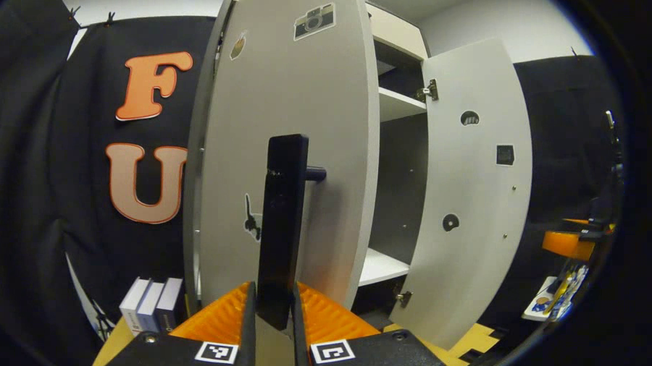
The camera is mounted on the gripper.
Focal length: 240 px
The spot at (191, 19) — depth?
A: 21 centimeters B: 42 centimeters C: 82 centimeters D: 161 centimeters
B
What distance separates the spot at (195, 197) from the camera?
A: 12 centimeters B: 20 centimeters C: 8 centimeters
B
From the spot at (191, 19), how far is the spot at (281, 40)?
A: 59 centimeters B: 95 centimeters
A
